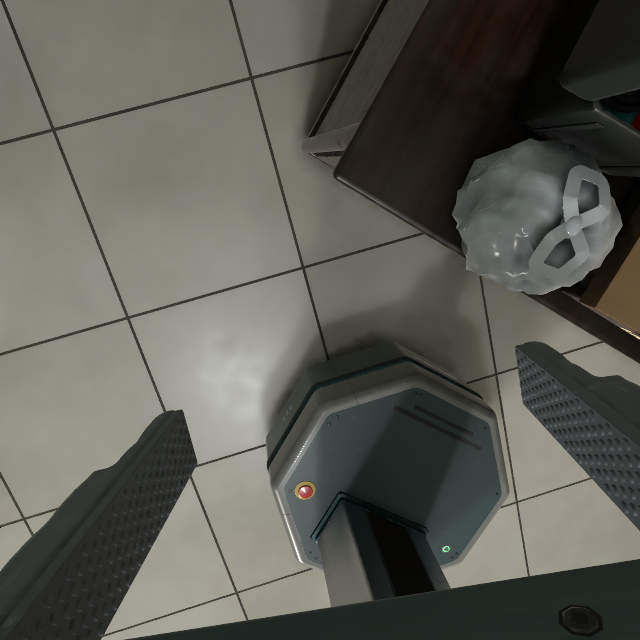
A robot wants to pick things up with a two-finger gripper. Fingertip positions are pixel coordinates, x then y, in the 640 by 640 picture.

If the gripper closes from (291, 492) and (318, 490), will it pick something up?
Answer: Yes

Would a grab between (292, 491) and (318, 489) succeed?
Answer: Yes

